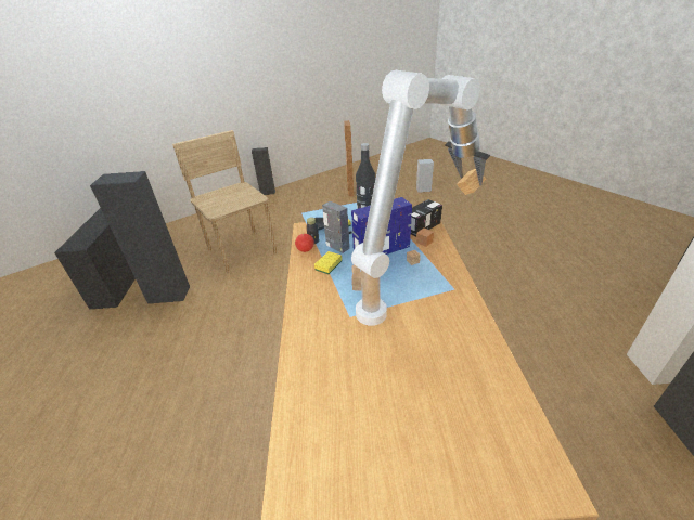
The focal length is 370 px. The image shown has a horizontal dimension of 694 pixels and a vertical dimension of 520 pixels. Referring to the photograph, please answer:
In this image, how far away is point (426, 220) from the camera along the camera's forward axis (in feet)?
4.54

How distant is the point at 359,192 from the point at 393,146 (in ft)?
2.08

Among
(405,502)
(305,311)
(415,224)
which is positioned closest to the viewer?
(405,502)

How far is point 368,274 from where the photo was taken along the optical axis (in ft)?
3.11

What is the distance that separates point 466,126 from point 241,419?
5.174 feet

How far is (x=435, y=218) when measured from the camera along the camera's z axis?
141.8 centimetres

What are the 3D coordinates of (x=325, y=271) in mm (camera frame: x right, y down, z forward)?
(-70, 37, 1227)

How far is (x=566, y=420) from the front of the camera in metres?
1.66

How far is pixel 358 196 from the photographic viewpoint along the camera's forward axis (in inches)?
57.18

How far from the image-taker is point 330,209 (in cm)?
125.8

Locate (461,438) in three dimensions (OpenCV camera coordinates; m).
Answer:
(0.234, 0.366, 0.765)

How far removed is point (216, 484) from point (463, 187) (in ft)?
4.89

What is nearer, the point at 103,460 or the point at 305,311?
the point at 305,311

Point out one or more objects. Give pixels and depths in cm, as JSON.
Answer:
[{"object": "bottle", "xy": [364, 179], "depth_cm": 139.4}, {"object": "box", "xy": [425, 216], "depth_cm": 136.7}, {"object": "block", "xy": [470, 182], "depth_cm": 107.1}]

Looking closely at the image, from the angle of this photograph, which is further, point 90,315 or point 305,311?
point 90,315

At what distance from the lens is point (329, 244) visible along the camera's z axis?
4.455 ft

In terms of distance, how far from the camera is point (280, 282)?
2.58m

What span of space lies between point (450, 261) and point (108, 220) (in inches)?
74.42
